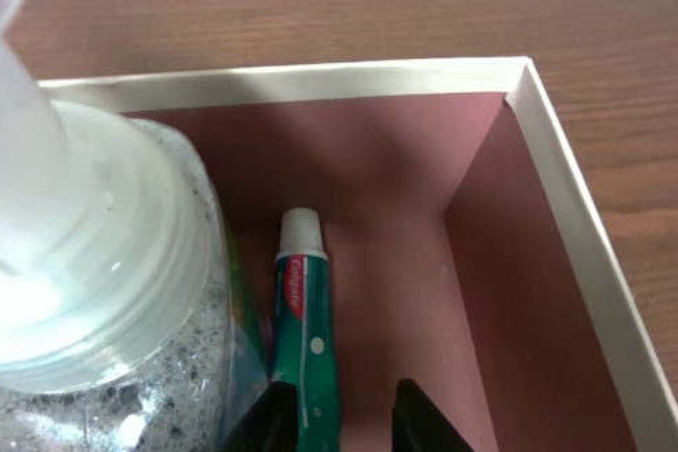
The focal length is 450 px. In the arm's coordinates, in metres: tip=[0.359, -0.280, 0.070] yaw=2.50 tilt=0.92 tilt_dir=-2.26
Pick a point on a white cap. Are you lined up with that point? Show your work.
White cap: pixel (301, 230)
Where the gripper would land if lowered vertically: (318, 425)
Offset right in the image ≈ -0.009 m
Offset up in the image ≈ 0.074 m
Image right, in the arm's axes = (cos(yaw), sin(yaw)) = (cos(2.50), sin(2.50)) = (-0.801, 0.598)
Image up, in the arm's axes = (-sin(yaw), cos(yaw)) = (-0.598, -0.801)
Move = offset right × image right + offset up × image up = -0.009 × (-0.801, 0.598) + 0.074 × (-0.598, -0.801) = (-0.037, -0.065) m
New position = tip + move = (0.359, -0.280) + (-0.037, -0.065) = (0.322, -0.345) m
Length of the move = √((-0.037)² + (-0.065)²) = 0.075 m
Lined up (within 0.02 m)? 0.075 ≥ 0.02, so no
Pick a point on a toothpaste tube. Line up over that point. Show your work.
Toothpaste tube: pixel (305, 366)
Where the gripper would land if lowered vertically: (318, 425)
Offset right in the image ≈ -0.006 m
Offset up in the image ≈ 0.019 m
Image right, in the arm's axes = (cos(yaw), sin(yaw)) = (cos(2.50), sin(2.50)) = (-0.801, 0.598)
Image up, in the arm's axes = (-sin(yaw), cos(yaw)) = (-0.598, -0.801)
Move = offset right × image right + offset up × image up = -0.006 × (-0.801, 0.598) + 0.019 × (-0.598, -0.801) = (-0.007, -0.019) m
New position = tip + move = (0.359, -0.280) + (-0.007, -0.019) = (0.352, -0.299) m
Length of the move = √((-0.007)² + (-0.019)²) = 0.02025 m
Lined up before moving (within 0.02 m)? 0.02025 ≥ 0.02, so no
